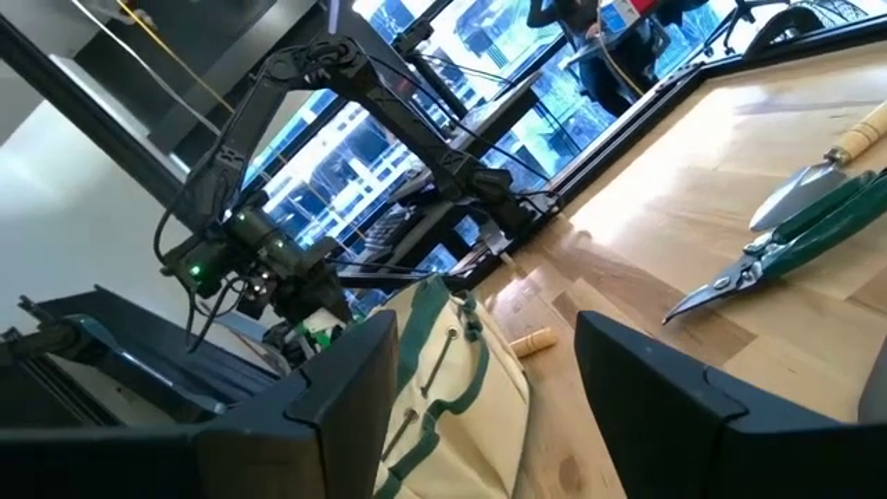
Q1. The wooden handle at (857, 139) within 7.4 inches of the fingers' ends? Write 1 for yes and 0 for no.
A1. 0

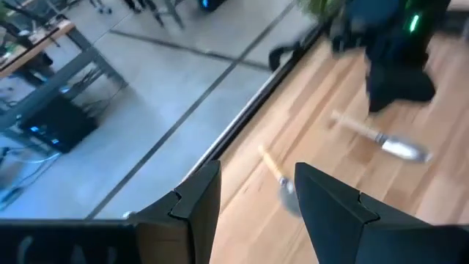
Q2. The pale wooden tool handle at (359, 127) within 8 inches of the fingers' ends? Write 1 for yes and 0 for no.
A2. 0

